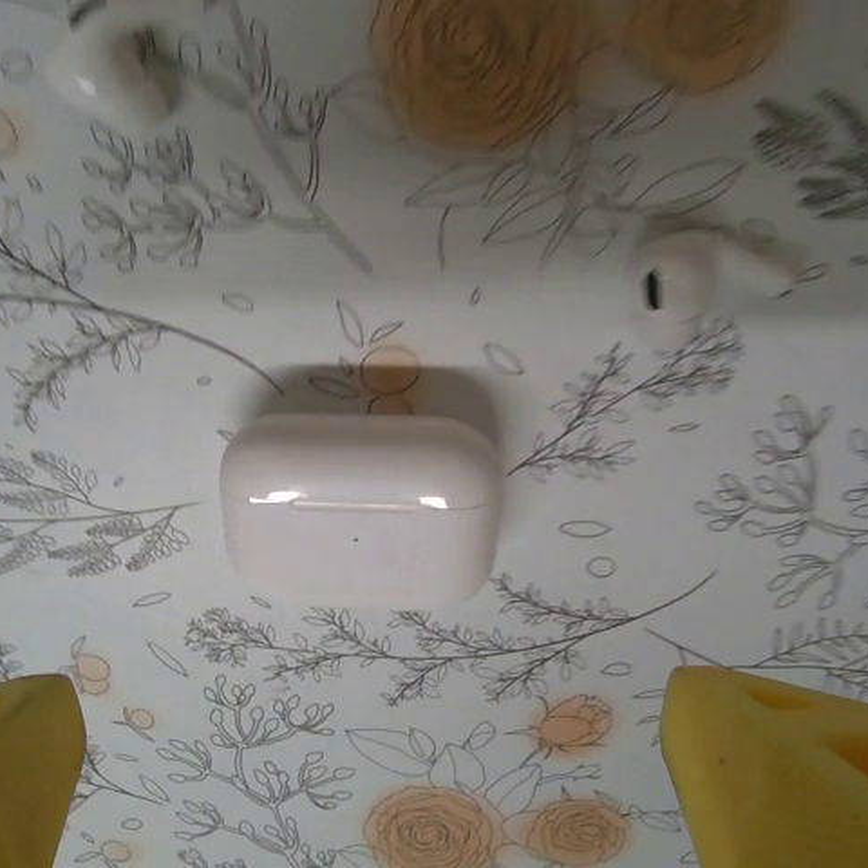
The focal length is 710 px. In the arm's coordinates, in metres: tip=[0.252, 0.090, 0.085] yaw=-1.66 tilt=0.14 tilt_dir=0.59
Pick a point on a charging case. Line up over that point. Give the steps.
Charging case: at (351, 510)
Where the gripper would land: (390, 524)
Error right in the image ≈ -0.008 m
Error up in the image ≈ 0.003 m
Image right, in the arm's axes = (cos(yaw), sin(yaw)) = (cos(-1.66), sin(-1.66)) = (-0.089, -0.996)
Image up, in the arm's axes = (-sin(yaw), cos(yaw)) = (0.996, -0.089)
Move = error right × image right + error up × image up = -0.008 × (-0.089, -0.996) + 0.003 × (0.996, -0.089) = (0.004, 0.008) m
New position = tip + move = (0.252, 0.090) + (0.004, 0.008) = (0.256, 0.098) m
Length of the move = √(0.004² + 0.008²) = 0.009 m
Lined up before the move (within 0.02 m)? 0.009 < 0.02, so yes
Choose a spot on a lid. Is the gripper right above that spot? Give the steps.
Lid: at (292, 460)
Where the gripper would land: (390, 524)
Error right in the image ≈ -0.020 m
Error up in the image ≈ 0.013 m
Image right, in the arm's axes = (cos(yaw), sin(yaw)) = (cos(-1.66), sin(-1.66)) = (-0.089, -0.996)
Image up, in the arm's axes = (-sin(yaw), cos(yaw)) = (0.996, -0.089)
Move = error right × image right + error up × image up = -0.020 × (-0.089, -0.996) + 0.013 × (0.996, -0.089) = (0.015, 0.019) m
New position = tip + move = (0.252, 0.090) + (0.015, 0.019) = (0.267, 0.109) m
Length of the move = √(0.015² + 0.019²) = 0.024 m
Lined up (within 0.02 m)? 0.024 ≥ 0.02, so no
